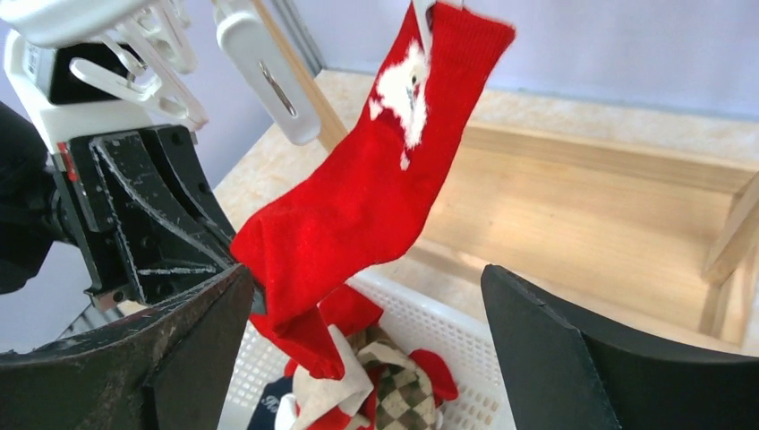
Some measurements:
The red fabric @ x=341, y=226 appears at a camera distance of 7.4 inches.
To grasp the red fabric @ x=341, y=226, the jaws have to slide left.
